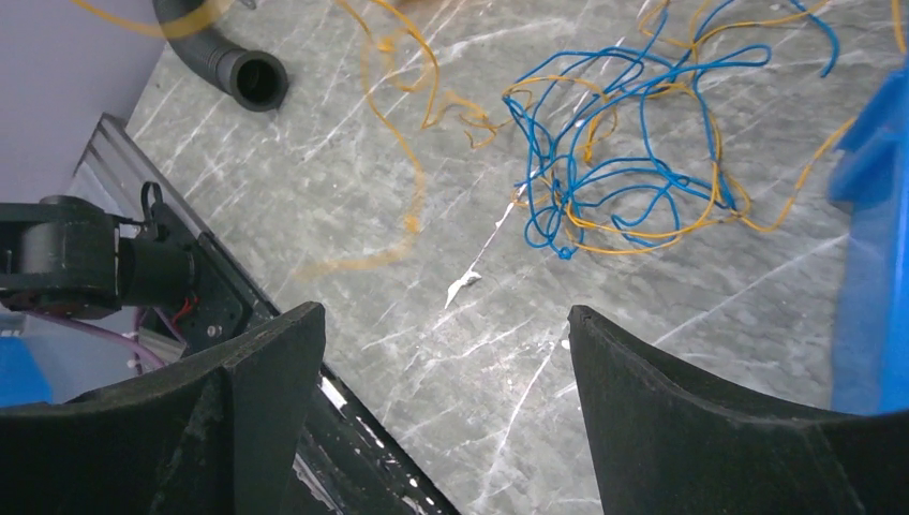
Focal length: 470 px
Input: What is the projected distance from the fingertips to the blue bin at (869, 179) along the approach direction?
Output: Approx. 6.2 cm.
Input: Do I correct left or right to get aligned with the blue bin at (869, 179)?
Output: Right.
